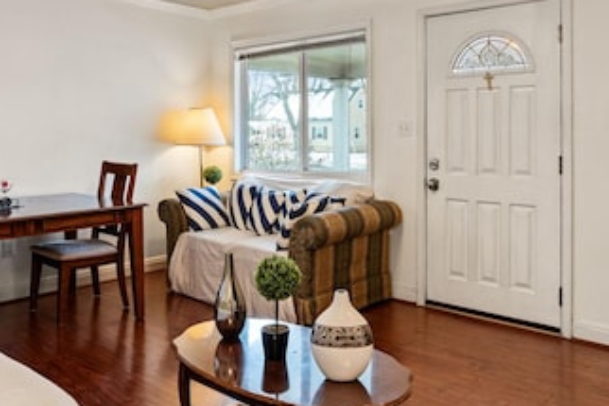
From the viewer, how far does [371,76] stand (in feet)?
14.1

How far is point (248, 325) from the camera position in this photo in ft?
8.25

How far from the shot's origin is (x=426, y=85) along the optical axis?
4.05 m

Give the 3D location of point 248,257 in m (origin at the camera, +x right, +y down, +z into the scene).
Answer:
(-0.37, 0.36, 3.96)

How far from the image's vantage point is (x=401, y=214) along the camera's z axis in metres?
4.23

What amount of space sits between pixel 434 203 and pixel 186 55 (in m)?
2.70

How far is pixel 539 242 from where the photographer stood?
11.9 feet

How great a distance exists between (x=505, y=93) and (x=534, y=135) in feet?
1.05

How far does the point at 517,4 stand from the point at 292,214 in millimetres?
2044

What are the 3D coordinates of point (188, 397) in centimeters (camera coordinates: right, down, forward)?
(-44, 73, 229)

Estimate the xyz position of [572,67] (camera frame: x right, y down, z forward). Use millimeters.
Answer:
(1570, -801, 3372)

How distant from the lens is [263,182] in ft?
16.7

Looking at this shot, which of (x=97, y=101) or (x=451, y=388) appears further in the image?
(x=97, y=101)

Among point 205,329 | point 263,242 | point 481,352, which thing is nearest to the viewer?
point 205,329

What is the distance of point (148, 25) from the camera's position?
501 cm

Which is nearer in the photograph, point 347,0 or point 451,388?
point 451,388

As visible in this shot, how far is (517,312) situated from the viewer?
3.77 meters

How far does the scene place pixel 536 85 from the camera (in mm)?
3555

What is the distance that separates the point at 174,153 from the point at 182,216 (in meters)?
1.02

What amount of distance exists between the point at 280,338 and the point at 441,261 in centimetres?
220

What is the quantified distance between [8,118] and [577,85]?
3842mm

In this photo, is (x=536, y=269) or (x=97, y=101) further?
(x=97, y=101)

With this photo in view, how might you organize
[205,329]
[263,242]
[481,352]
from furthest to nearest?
1. [263,242]
2. [481,352]
3. [205,329]
